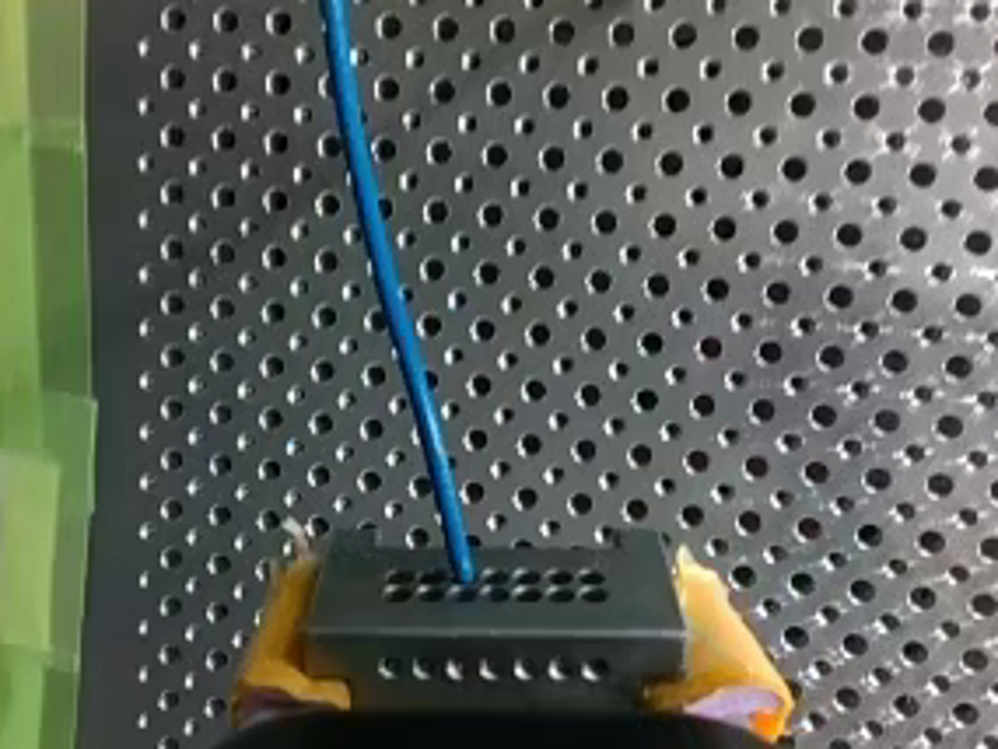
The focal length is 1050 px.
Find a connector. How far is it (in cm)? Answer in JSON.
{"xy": [488, 607], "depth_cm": 11.4}
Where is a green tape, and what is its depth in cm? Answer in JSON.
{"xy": [33, 264], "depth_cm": 40.8}
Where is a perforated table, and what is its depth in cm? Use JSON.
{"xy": [817, 316], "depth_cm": 35.8}
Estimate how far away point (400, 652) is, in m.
0.112
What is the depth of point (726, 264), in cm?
36.0
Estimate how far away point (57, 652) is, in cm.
43.9
